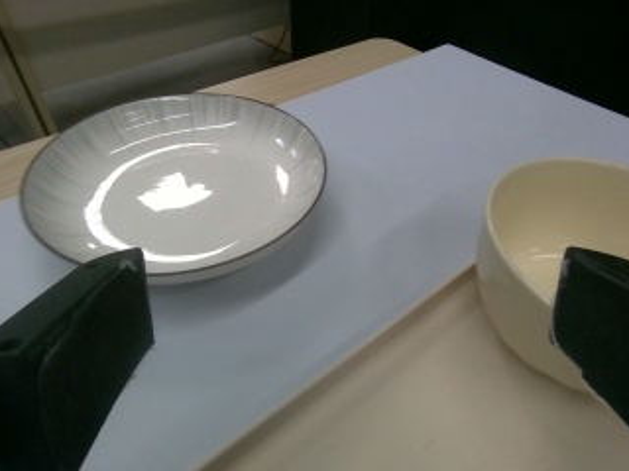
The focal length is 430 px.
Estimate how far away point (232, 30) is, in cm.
155.1
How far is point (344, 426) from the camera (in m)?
0.181
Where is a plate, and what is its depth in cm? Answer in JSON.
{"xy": [175, 185], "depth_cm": 28.8}
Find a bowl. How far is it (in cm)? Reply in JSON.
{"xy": [598, 226], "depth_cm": 23.0}
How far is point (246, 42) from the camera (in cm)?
197.8
